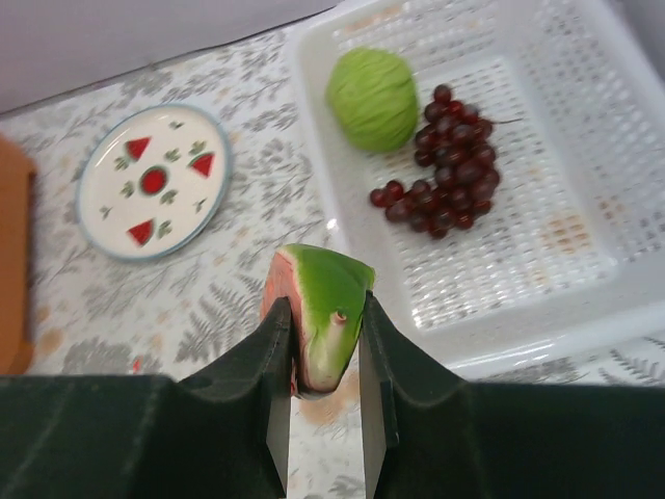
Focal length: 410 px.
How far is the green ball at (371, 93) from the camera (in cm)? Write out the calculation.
Physical size ≈ 9.1 cm
Edge pixels: (371, 49), (371, 151)
Size in pixels = 151 − 49 = 102 px
Distance from the camera = focal length × physical size / size in pixels = 410 × 9.1 / 102 = 36.6 cm
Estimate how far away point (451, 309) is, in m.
0.379
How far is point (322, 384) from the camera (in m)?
0.119
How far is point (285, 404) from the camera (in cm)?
10.5
